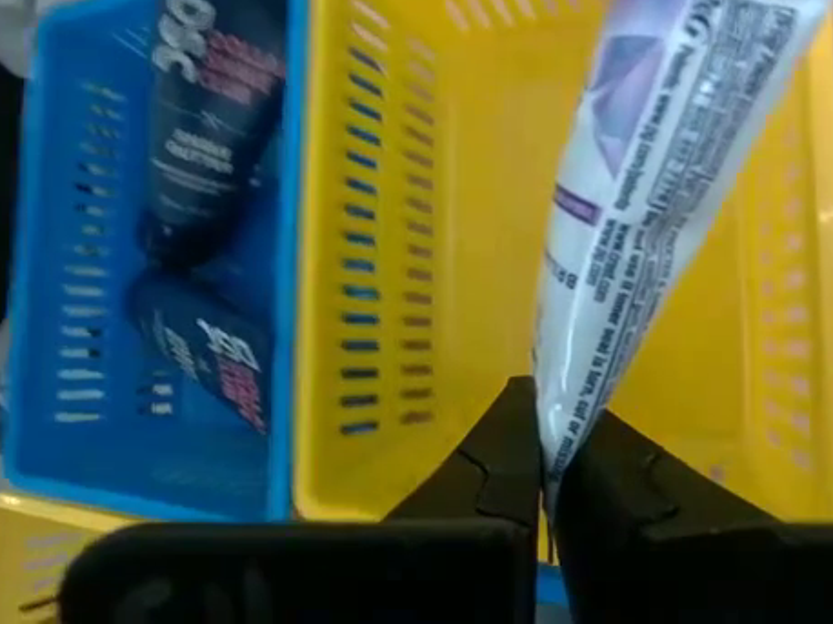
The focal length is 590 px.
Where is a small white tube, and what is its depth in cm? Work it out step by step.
Position in the image: (666, 170)
Opposite edges: (558, 170), (699, 246)
Size in pixels = sqrt((699 - 558)^2 + (246 - 170)^2) = 160 px
Real size ≈ 1.9 cm
Depth = focal length * real size / size in pixels = 590 * 1.9 / 160 = 7.0 cm
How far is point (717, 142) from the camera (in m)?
0.064
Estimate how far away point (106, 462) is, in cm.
18.8
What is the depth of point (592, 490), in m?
0.071
